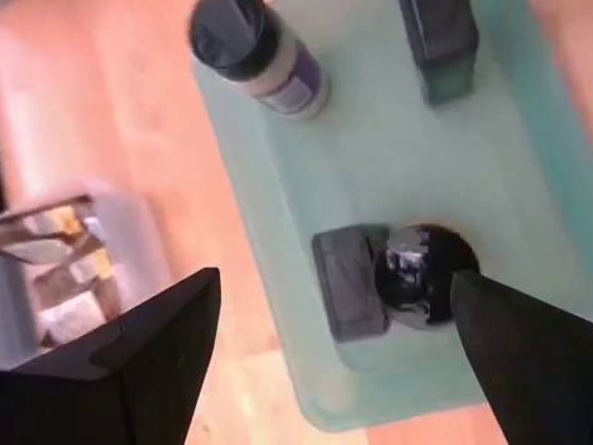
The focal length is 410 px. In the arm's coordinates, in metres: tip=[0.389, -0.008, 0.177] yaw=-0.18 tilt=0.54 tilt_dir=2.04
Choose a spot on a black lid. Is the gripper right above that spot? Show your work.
Black lid: at (235, 23)
Spot straight below the gripper: (383, 276)
Gap right in the image: about -0.067 m
Gap up in the image: about 0.123 m
Image right, in the arm's axes = (cos(yaw), sin(yaw)) = (cos(-0.18), sin(-0.18)) = (0.984, -0.179)
Image up, in the arm's axes = (-sin(yaw), cos(yaw)) = (0.179, 0.984)
Move = gap right * image right + gap up * image up = -0.067 * (0.984, -0.179) + 0.123 * (0.179, 0.984) = (-0.044, 0.133) m
Target = tip + move = (0.389, -0.008) + (-0.044, 0.133) = (0.345, 0.125) m
Distance to move = sqrt((-0.044)^2 + 0.133^2) = 0.140 m
Lined up (within 0.02 m)? 0.140 >= 0.02, so no
